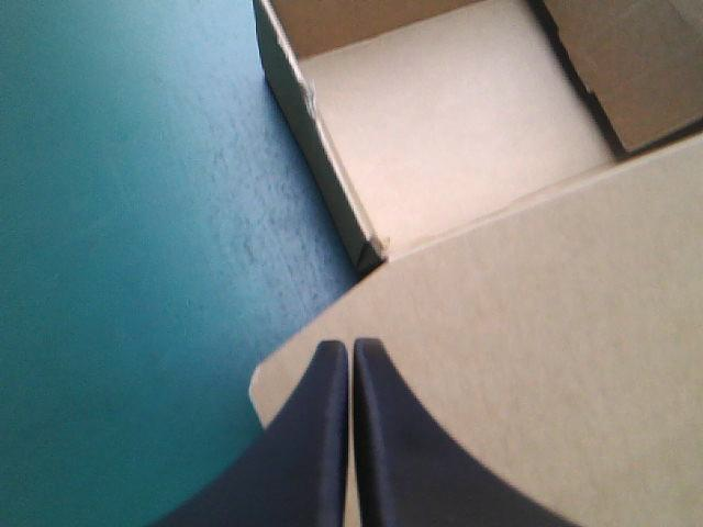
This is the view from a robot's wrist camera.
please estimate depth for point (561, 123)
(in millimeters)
It's roughly 452 millimeters from the lens.
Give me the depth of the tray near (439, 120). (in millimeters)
Somewhere near 440 millimeters.
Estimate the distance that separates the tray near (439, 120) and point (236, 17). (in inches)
About 7.3 inches.
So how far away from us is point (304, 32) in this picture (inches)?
I'd estimate 16.2 inches.
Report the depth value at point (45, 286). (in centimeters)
37.4 centimeters or so.
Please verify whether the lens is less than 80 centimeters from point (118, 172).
Yes.
